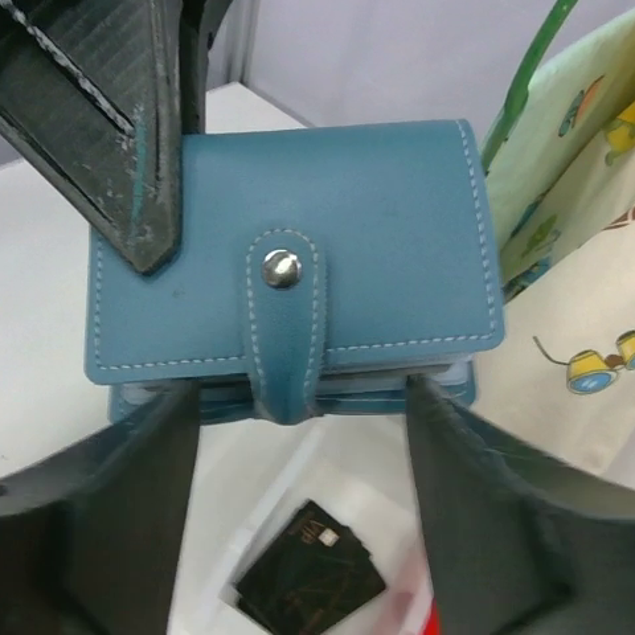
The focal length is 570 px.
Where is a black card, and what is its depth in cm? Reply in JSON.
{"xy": [311, 581], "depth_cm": 40.2}
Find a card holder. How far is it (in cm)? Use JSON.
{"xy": [331, 278], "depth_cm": 14.2}
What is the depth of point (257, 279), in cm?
13.9
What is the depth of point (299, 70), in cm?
78.9
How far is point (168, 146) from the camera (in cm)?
14.4
